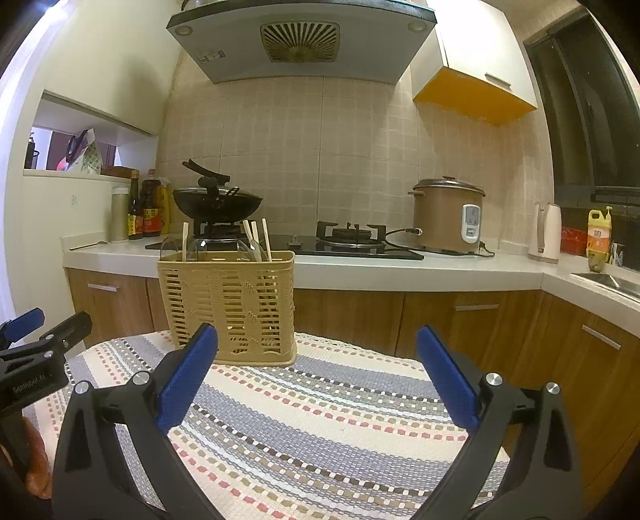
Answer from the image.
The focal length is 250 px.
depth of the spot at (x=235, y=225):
794 mm
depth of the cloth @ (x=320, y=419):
218 mm
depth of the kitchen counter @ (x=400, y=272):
472 mm
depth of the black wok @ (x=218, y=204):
649 mm
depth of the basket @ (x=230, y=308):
290 mm
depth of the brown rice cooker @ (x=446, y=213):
712 mm
